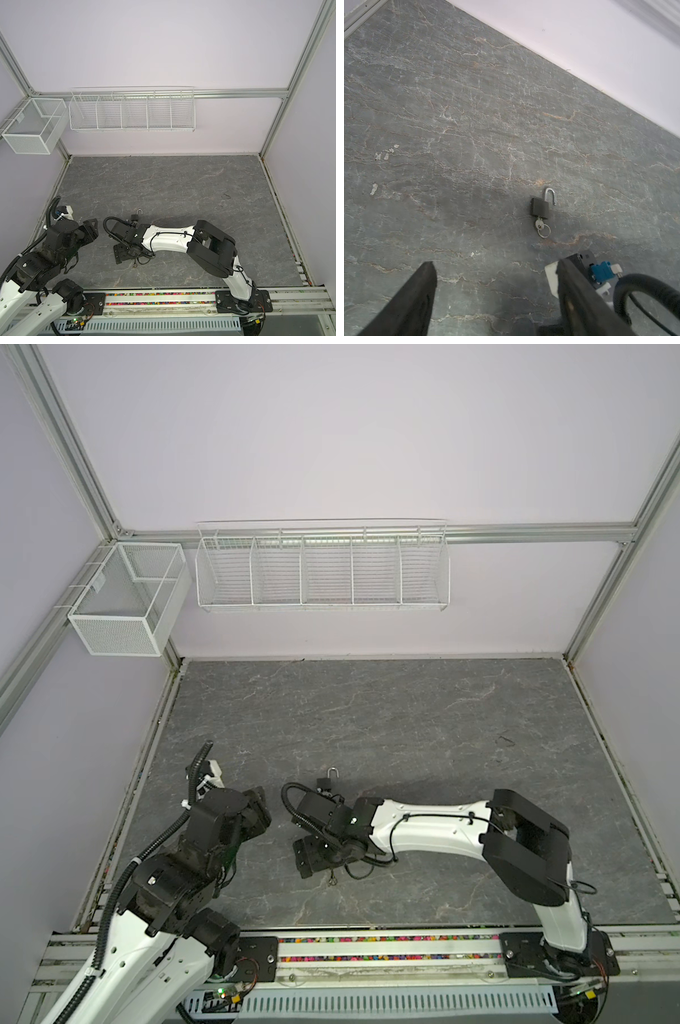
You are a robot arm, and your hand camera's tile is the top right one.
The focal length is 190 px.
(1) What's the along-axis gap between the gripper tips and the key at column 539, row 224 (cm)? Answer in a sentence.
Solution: The approach depth from the fingertips to the key at column 539, row 224 is about 18.4 cm.
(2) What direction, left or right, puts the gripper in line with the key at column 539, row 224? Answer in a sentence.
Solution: With respect to the fingers, the key at column 539, row 224 is located on the right.
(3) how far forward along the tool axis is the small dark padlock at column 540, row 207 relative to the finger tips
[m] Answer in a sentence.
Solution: The forward distance from the fingertips along the gripper's pointing direction to the small dark padlock at column 540, row 207 is 0.201 m.
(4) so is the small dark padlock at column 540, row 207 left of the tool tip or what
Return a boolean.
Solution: False
